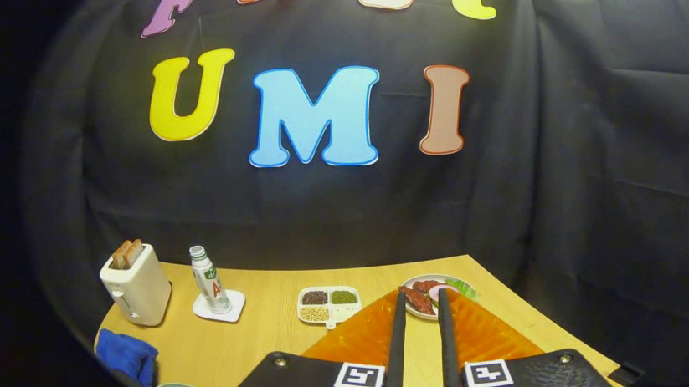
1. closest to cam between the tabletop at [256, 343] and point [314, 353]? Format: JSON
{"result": "point [314, 353]"}
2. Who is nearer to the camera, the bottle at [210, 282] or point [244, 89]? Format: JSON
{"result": "bottle at [210, 282]"}
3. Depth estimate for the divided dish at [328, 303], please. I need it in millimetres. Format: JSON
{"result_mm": 658}
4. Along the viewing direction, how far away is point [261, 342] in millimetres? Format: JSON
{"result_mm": 518}
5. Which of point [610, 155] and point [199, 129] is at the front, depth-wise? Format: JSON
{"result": "point [610, 155]"}
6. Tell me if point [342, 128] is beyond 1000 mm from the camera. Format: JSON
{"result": false}
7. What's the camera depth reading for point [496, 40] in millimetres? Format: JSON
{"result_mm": 688}
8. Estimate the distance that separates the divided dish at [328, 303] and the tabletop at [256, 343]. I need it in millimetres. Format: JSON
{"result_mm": 231}
